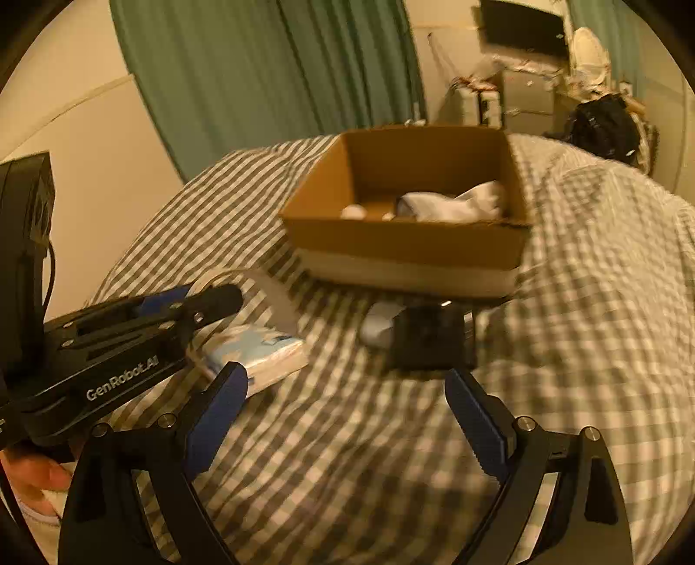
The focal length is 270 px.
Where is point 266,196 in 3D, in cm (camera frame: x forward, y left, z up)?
(41.4, 13.4, 15.8)

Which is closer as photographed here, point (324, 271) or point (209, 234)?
point (324, 271)

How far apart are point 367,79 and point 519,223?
2.286 m

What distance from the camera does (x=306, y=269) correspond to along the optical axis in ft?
0.964

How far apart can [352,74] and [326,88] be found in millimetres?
250

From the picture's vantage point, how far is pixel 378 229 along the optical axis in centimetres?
20.5

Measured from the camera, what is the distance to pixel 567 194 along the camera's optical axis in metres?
0.256

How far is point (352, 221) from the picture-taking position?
0.207m

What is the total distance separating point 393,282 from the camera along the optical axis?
0.833ft

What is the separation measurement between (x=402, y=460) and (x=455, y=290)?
6.27 inches

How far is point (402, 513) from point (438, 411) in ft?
0.245

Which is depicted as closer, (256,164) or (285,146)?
(256,164)

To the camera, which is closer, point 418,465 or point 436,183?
point 418,465

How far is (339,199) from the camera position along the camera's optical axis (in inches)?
13.53

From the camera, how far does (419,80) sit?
1.553 metres

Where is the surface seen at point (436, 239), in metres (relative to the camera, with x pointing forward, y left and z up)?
(0.192, -0.068, 0.039)

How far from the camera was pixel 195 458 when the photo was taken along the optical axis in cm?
5.9
